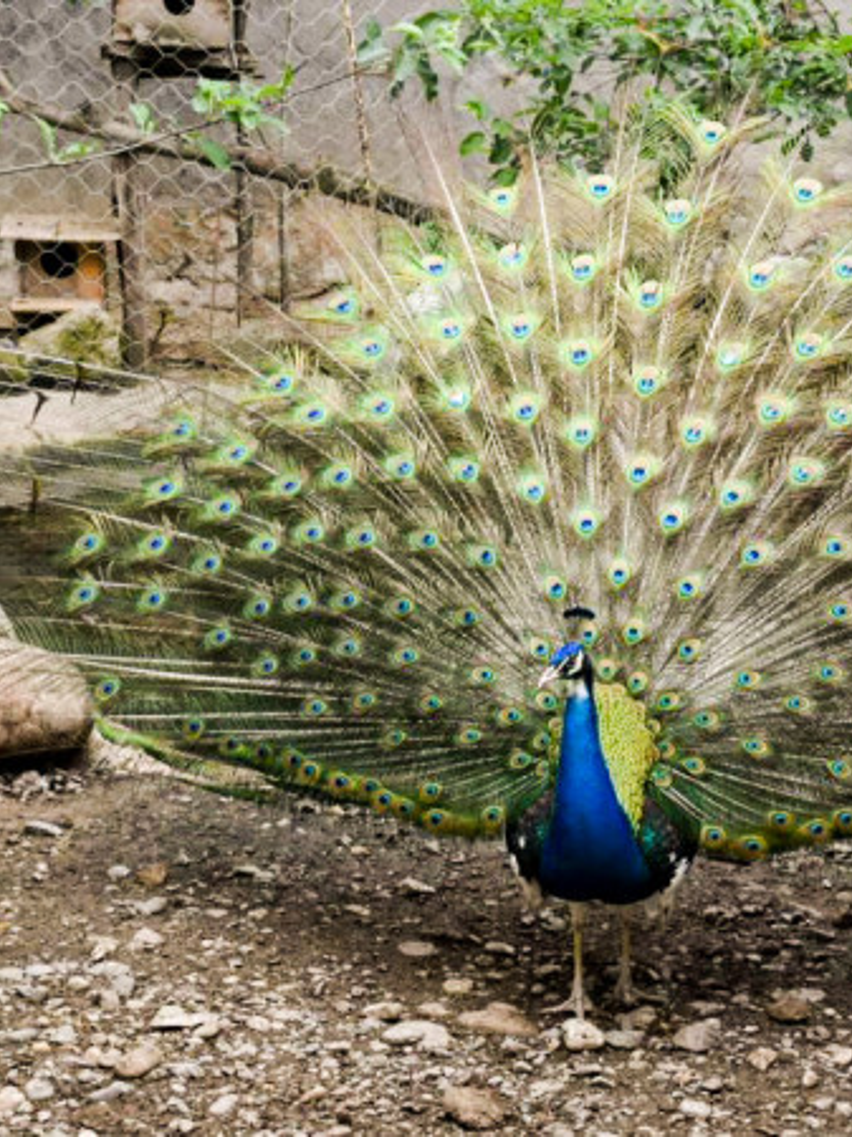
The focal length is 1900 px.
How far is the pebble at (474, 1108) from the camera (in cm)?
377.9
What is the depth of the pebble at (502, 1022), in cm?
418.4
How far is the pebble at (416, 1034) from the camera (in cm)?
408.6
